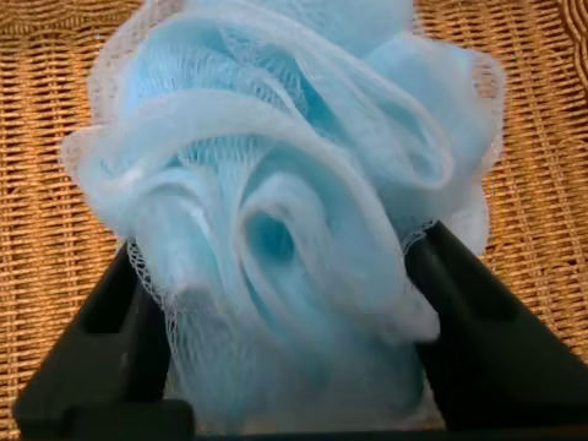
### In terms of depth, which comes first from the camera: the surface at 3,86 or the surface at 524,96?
the surface at 3,86

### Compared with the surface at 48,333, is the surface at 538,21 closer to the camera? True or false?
false

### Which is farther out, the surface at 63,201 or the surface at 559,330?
the surface at 559,330

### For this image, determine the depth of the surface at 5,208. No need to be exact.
20 cm

